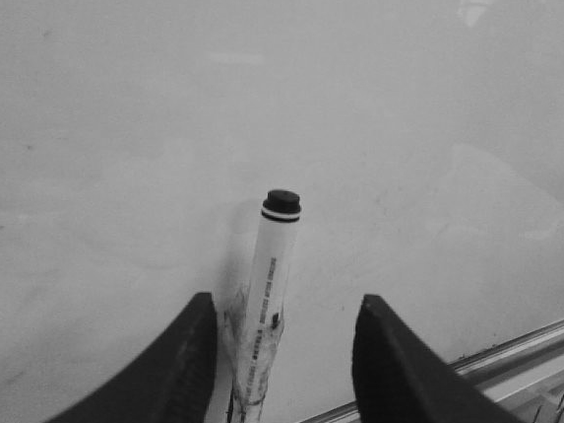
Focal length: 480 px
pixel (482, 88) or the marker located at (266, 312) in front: The marker located at (266, 312).
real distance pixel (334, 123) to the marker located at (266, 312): 0.09 metres.
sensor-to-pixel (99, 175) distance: 0.17 metres.
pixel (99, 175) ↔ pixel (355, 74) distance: 0.11 metres.
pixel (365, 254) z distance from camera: 0.25 metres.
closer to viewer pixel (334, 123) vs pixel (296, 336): Pixel (334, 123).
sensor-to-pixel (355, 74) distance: 0.21 metres.
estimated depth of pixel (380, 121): 0.22 metres.
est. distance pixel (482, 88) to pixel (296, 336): 0.16 metres.
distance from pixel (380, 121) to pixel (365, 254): 0.07 metres.
